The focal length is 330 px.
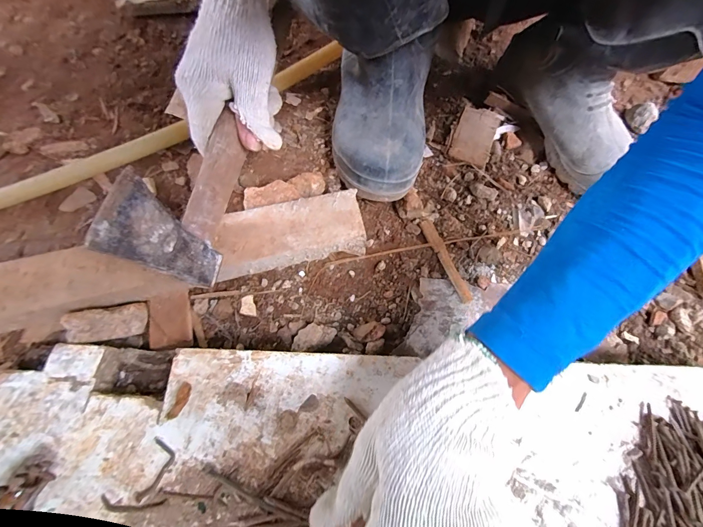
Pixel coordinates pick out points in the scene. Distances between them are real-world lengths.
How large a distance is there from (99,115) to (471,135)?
46.9 cm

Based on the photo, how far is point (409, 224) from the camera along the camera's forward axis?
1.223 feet

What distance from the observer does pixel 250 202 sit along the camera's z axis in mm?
355

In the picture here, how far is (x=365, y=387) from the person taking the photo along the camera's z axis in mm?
266

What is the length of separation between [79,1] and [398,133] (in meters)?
0.520

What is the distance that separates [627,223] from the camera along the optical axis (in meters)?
0.201

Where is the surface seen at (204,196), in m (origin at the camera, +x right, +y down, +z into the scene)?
(-0.120, -0.054, 0.270)

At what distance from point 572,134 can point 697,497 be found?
1.132ft

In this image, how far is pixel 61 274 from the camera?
11.76 inches

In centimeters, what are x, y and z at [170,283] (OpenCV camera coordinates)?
(-16.9, 1.9, 31.2)

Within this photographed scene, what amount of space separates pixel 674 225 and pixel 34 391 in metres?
0.449

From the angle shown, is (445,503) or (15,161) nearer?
(445,503)

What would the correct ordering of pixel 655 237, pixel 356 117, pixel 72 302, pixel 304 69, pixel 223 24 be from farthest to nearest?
pixel 304 69 → pixel 356 117 → pixel 72 302 → pixel 223 24 → pixel 655 237

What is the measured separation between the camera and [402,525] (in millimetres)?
169

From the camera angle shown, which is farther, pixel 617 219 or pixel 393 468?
pixel 617 219

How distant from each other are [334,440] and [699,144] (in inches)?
11.94

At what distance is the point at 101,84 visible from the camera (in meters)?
0.427

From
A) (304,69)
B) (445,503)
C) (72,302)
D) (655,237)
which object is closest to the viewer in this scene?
(445,503)

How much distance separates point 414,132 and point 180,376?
1.054ft

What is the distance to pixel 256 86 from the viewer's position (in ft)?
0.916

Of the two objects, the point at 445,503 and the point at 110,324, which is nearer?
the point at 445,503

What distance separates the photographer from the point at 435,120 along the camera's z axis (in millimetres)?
441

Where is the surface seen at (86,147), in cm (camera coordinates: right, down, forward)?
(-31.0, -13.6, 39.0)
